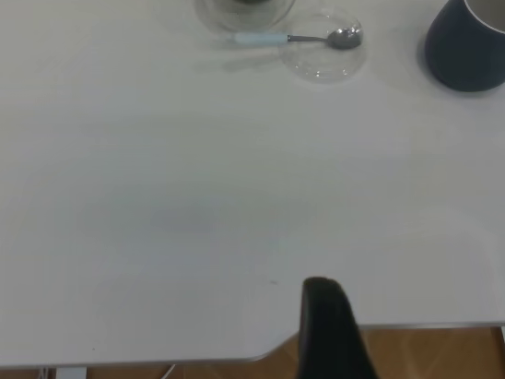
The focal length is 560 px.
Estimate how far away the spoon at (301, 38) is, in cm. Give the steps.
True size ≈ 13.4 cm
Edge pixels: (233, 38), (362, 38)
Size in the image = 362 − 233 = 129 px
Depth = focal length × true size / size in the image = 560 × 13.4 / 129 = 58.2 cm
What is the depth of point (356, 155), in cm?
53.6
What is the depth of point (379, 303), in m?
0.475
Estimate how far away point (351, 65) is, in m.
0.580
